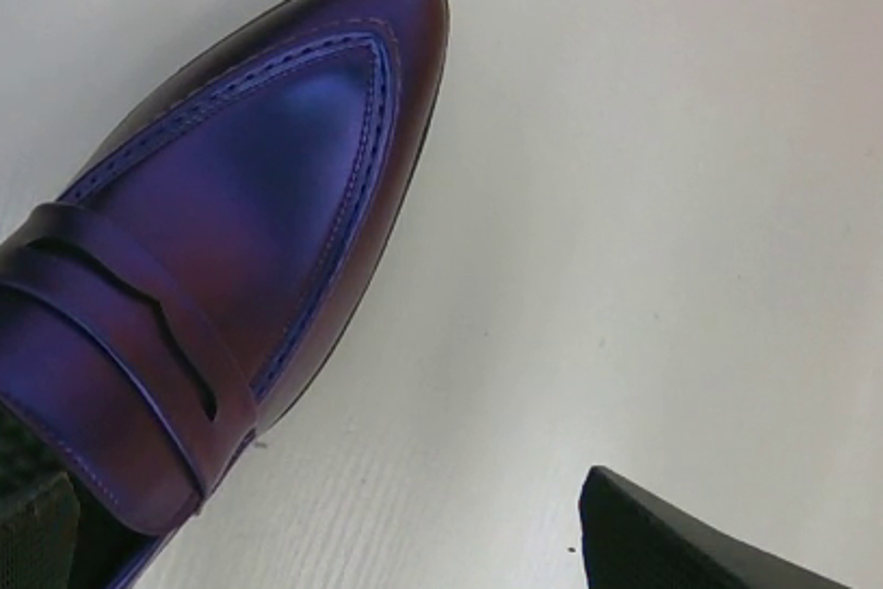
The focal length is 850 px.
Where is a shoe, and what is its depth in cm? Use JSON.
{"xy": [167, 304], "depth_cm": 21.6}
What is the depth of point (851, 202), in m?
0.36
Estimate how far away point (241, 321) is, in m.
0.24
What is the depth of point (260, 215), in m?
0.24
